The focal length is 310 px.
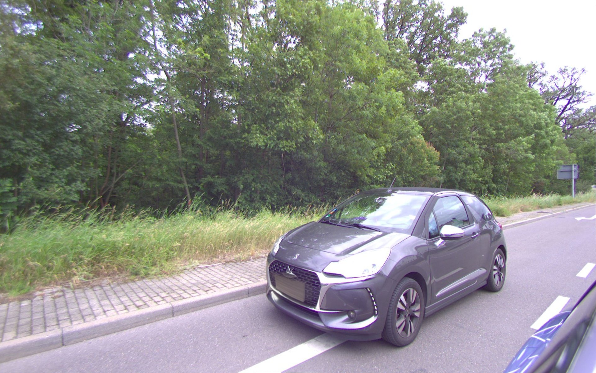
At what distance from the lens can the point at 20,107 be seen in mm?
7527

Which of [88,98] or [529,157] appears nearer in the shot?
[88,98]

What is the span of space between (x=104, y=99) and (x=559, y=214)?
2136 cm

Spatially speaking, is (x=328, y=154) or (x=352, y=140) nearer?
(x=352, y=140)

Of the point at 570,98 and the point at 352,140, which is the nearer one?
the point at 352,140

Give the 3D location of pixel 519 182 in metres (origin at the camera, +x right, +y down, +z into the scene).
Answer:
(21.97, 0.00, 29.99)

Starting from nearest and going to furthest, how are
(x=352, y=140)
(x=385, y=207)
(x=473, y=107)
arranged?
(x=385, y=207) < (x=352, y=140) < (x=473, y=107)

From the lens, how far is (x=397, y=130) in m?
18.3

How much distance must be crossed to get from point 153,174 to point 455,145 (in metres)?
22.5

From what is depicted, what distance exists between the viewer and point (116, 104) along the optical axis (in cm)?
910

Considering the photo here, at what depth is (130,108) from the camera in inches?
431

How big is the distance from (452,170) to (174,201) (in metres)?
19.6

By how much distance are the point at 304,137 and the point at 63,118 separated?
7.61 meters

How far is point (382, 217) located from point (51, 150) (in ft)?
28.2

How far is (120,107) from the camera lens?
1001 cm

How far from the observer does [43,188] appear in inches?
288

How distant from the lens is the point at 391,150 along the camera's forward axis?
61.1ft

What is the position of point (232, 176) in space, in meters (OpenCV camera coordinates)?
(-2.76, -0.27, 13.71)

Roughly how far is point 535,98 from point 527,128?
3.60 metres

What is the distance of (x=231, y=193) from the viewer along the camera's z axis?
1574 cm

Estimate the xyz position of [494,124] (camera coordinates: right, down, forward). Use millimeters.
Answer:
(16326, -4620, 25145)

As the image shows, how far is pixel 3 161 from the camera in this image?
726 centimetres

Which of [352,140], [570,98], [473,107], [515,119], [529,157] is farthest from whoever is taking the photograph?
[570,98]
